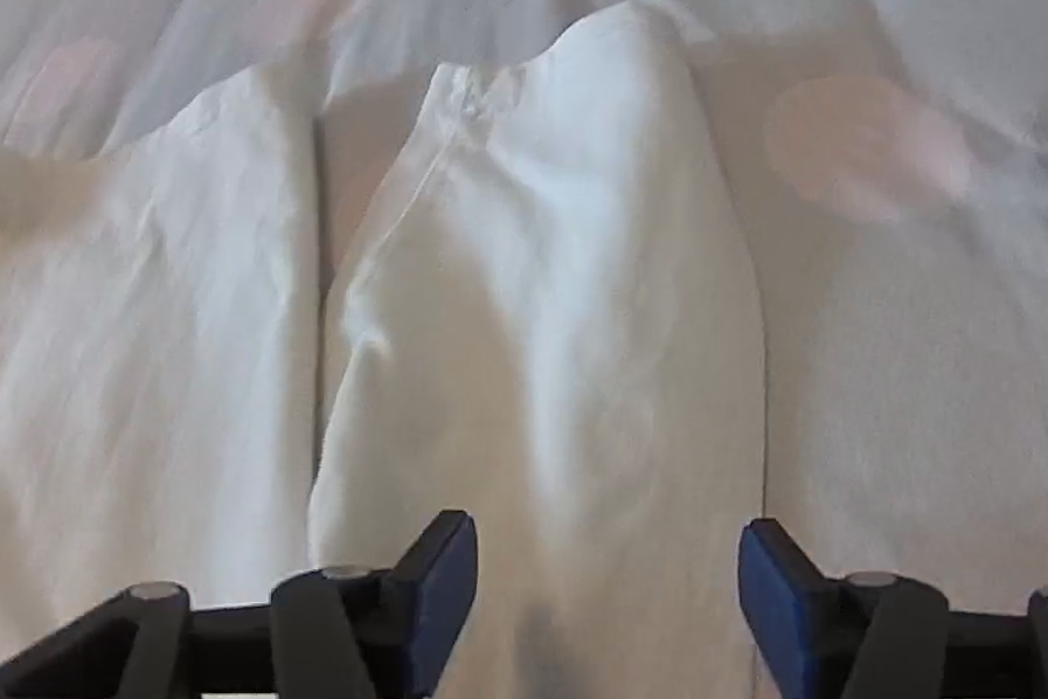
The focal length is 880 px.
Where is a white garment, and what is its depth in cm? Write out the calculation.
Position in the image: (543, 241)
Endpoints: (323, 400), (765, 400)
Size in pixels = 765 - 323 = 442 px
Physical size ≈ 12.5 cm
Distance = focal length · physical size / size in pixels = 880 · 12.5 / 442 = 24.9 cm
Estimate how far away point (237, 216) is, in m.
0.30
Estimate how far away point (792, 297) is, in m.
0.25
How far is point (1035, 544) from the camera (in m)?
0.20
